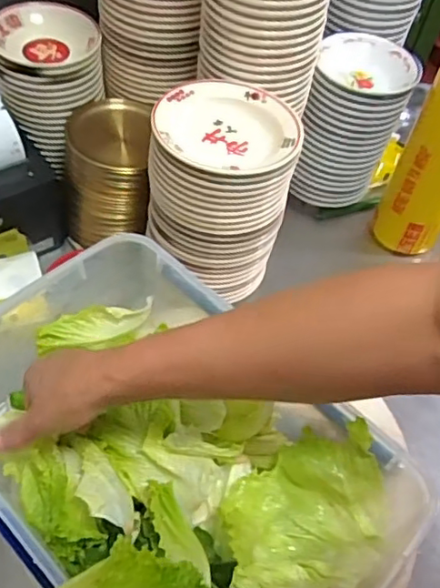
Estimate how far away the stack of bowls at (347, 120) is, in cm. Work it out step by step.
Edge pixels: (376, 36), (334, 208)
Actual size ~ 24.2 cm
Size in pixels = sqrt((376 - 334)**2 + (208 - 36)**2) = 177 px
Focal length ~ 590 px
Distance from the camera = focal length * actual size / size in pixels = 590 * 24.2 / 177 = 80.7 cm
